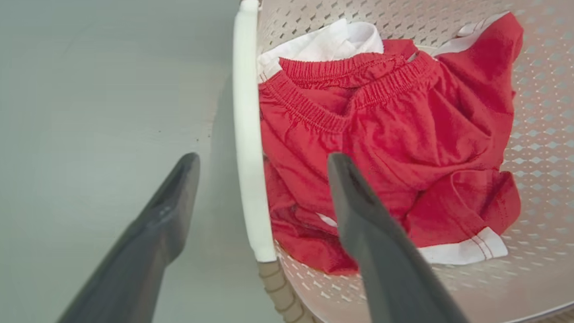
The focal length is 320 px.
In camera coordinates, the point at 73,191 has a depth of 251mm.
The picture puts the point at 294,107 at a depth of 232mm.
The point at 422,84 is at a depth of 251mm.
